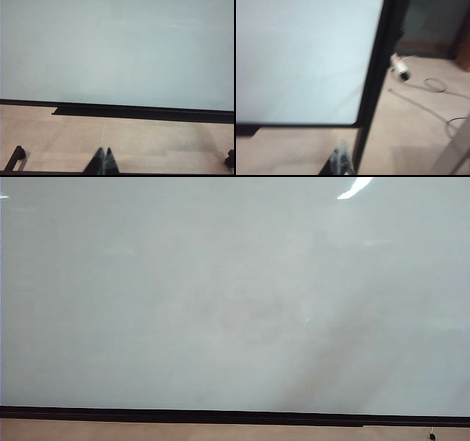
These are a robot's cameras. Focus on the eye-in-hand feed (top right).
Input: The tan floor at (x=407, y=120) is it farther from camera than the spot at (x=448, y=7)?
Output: no
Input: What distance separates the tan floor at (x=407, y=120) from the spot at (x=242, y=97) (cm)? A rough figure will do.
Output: 129
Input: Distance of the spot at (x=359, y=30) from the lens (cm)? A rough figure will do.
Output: 27
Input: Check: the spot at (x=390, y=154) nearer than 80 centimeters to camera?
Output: no
